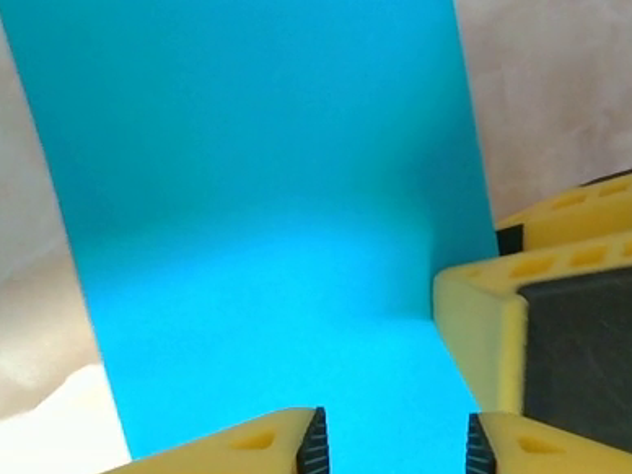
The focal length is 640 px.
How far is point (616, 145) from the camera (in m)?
0.202
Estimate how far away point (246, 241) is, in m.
0.139
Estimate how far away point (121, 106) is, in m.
0.125
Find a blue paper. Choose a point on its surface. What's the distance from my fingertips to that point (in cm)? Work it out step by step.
Where the fingertips would meet: at (398, 441), depth ≈ 9.4 cm
Blue paper: at (243, 75), depth ≈ 13.5 cm
Forward = object depth - fingertip depth = 13.5 - 9.4 = 4.1 cm
Right of the fingertips ≈ -3.2 cm
Down from the fingertips ≈ -6.2 cm
Straight-line distance = sqrt(forward^2 + right^2 + down^2) = sqrt(4.1^2 + (-3.2)^2 + (-6.2)^2) = 8.1 cm
